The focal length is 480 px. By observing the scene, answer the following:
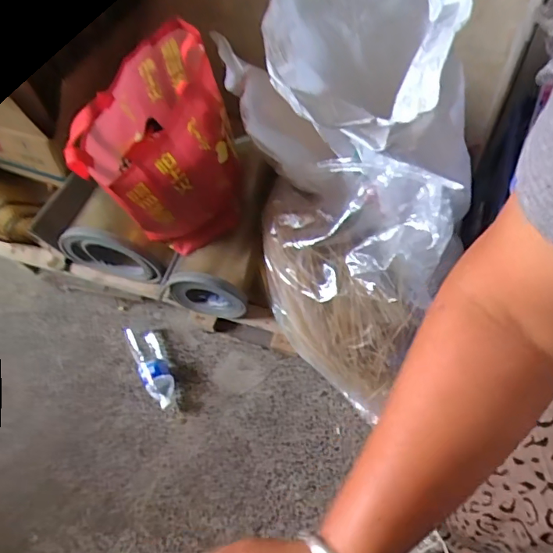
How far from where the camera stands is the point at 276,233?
94.6 cm

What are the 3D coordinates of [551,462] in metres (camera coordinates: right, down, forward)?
(0.222, 0.150, 0.386)

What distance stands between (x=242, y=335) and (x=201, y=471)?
317mm

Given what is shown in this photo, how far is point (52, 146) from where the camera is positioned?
1244mm

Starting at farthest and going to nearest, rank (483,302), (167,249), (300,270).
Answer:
1. (167,249)
2. (300,270)
3. (483,302)

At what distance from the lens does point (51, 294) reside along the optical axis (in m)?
1.31

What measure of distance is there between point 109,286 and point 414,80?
898 millimetres

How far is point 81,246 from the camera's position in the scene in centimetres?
115.0

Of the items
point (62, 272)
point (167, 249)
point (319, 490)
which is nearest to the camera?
point (319, 490)

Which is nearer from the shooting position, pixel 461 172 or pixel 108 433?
pixel 461 172

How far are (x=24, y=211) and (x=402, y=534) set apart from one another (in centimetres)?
129.6

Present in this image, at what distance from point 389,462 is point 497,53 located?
1.07m

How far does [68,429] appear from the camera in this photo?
112.7cm

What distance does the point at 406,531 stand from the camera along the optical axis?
11.08 inches

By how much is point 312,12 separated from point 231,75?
0.938 feet

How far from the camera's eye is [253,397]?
1126mm

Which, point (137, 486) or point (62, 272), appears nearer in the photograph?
point (137, 486)

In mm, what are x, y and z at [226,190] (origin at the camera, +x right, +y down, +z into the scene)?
(-103, -177, 989)

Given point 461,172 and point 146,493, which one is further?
point 146,493

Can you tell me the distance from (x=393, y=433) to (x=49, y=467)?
103.8cm

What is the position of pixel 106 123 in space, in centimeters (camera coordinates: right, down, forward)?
(-30.3, -27.2, 85.3)

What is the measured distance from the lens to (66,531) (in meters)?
1.01

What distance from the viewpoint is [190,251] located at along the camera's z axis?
109.8 cm
